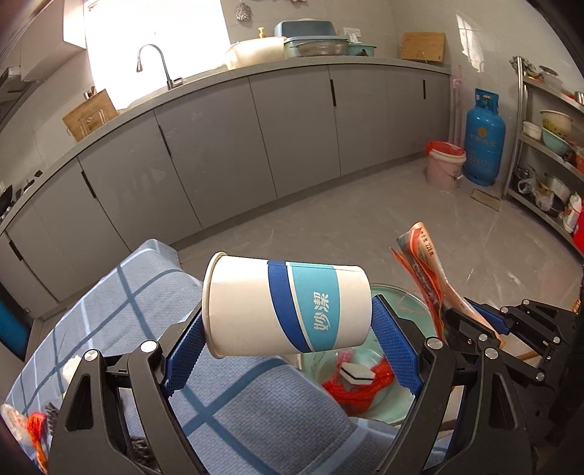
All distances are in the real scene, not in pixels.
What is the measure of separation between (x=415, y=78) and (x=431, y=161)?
0.619m

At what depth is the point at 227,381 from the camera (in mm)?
171

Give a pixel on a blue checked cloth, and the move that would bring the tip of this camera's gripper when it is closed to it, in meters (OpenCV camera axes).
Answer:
[233, 394], offset (-0.049, 0.102, 0.030)

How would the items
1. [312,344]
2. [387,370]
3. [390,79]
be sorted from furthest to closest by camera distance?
[390,79], [387,370], [312,344]

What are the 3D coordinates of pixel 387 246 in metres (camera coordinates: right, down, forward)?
(0.431, 0.028, 0.928)

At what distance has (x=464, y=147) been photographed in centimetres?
113.9

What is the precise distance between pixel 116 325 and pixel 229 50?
44.91 inches

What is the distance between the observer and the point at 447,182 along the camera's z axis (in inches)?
43.08

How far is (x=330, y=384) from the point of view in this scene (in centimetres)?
37.2

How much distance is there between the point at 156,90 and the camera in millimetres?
1002

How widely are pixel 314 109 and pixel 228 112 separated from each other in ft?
1.393

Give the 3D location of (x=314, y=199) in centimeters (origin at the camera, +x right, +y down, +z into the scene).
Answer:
(14.5, -23.4, 128.3)

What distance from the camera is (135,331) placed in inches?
8.77

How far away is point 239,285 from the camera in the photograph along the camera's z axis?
106 mm

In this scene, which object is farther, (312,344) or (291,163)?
(291,163)

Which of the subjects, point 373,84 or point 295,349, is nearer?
point 295,349

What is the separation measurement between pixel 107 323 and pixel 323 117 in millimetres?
1178

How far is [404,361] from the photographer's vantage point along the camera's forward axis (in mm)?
68
